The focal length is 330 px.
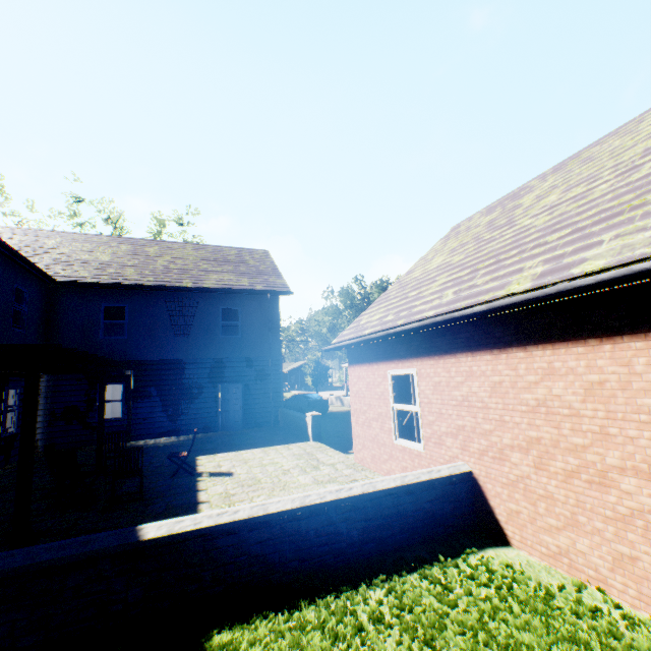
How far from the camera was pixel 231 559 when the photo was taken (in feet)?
12.3

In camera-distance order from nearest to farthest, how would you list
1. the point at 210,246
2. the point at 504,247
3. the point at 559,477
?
the point at 559,477 < the point at 504,247 < the point at 210,246

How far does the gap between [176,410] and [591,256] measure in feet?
51.4

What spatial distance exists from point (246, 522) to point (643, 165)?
7398mm

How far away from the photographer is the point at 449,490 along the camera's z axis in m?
4.99

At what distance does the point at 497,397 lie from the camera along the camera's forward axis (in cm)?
475

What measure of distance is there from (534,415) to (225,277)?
16.1 meters

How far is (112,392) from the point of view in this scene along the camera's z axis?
22.5 metres

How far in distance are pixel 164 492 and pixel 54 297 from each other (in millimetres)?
11510

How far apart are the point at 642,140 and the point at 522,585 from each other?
24.2 ft

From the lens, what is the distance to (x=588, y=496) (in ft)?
12.0

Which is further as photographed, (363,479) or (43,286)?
(43,286)

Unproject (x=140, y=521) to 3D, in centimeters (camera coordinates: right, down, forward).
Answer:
(-328, 348, 579)

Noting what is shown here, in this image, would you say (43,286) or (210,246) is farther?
(210,246)

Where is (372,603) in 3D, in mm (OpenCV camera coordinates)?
(487, 2866, 3354)

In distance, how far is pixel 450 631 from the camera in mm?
2990

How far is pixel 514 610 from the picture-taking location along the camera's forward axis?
3.23 m

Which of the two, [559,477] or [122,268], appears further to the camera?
[122,268]

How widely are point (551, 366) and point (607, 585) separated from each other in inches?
92.5

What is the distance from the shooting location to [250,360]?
1653cm

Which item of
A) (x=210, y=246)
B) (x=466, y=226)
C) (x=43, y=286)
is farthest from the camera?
(x=210, y=246)

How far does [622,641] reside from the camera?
2.77 meters

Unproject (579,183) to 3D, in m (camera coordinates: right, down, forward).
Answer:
(4.84, -2.71, 6.21)
